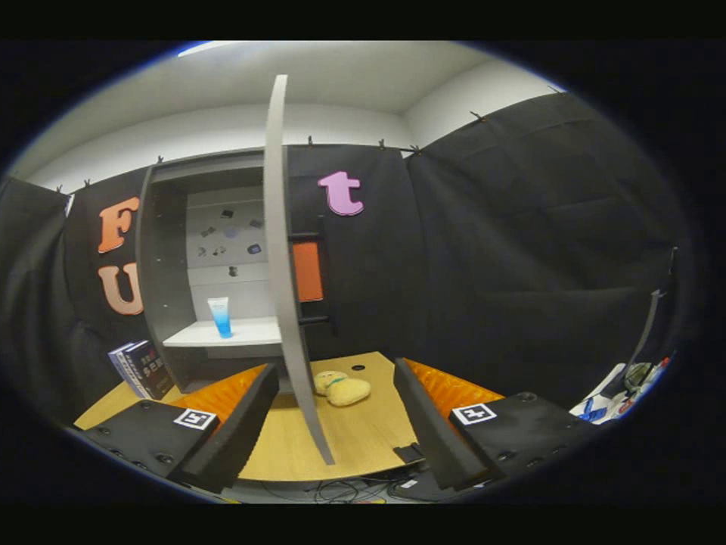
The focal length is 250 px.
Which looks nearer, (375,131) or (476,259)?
(476,259)

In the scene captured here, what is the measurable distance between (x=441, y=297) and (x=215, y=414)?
121.3 cm

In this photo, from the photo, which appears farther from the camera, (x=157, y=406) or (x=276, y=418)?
(x=276, y=418)

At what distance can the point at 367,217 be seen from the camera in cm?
112.7

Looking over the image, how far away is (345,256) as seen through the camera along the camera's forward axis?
1.10m

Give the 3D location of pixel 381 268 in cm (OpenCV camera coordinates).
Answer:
(8.7, -2.3, 115.2)

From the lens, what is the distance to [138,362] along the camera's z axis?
503 mm

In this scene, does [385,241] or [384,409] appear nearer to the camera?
[384,409]

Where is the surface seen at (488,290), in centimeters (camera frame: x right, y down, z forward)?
(55.1, 8.2, 98.0)

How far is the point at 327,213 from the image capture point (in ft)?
3.50

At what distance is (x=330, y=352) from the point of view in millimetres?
1089

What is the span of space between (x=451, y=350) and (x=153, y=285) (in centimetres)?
128.4

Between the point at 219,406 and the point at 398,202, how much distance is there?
3.985 feet

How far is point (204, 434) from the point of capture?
5.4cm

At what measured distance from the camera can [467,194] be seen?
3.340 ft

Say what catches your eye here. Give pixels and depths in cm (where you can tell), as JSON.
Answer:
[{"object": "blue tube", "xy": [220, 316], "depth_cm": 55.0}, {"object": "white shelf", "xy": [246, 333]}, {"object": "cabinet door", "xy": [287, 303]}, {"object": "yellow plush toy", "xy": [342, 387], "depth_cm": 65.7}, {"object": "tabletop", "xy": [359, 439], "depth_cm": 48.1}]

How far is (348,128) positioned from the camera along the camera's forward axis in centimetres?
161.0

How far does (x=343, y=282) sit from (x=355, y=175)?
588mm
